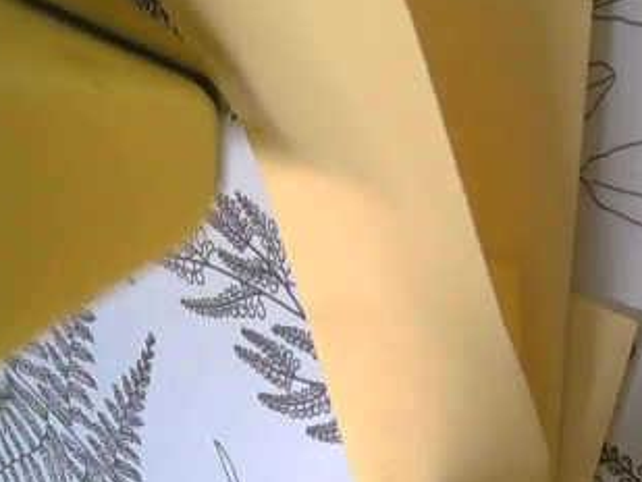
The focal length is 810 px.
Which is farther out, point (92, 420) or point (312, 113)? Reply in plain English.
Point (92, 420) is the farther one.
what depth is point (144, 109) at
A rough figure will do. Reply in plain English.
0.07 m.
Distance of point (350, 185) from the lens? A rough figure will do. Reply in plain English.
Around 0.09 m.
